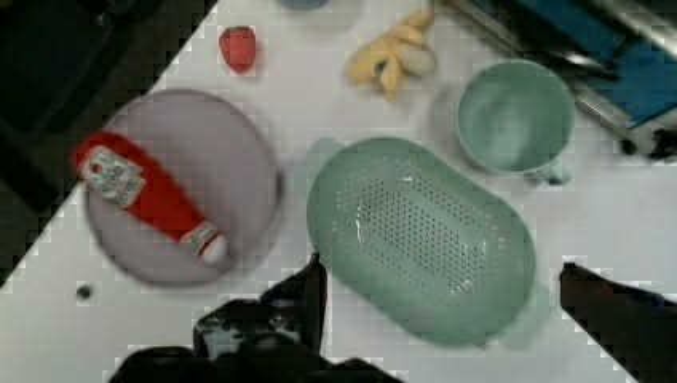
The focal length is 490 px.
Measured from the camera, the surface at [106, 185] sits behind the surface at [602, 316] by 356 mm.
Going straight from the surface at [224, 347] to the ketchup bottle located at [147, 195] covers 456 mm.
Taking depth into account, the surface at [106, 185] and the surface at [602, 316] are 481 mm apart.
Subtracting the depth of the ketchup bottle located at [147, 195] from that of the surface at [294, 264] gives 87 mm.
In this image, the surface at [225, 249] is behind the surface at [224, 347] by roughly 468 mm.
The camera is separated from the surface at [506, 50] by 589 mm.
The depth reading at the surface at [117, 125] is 562 mm.
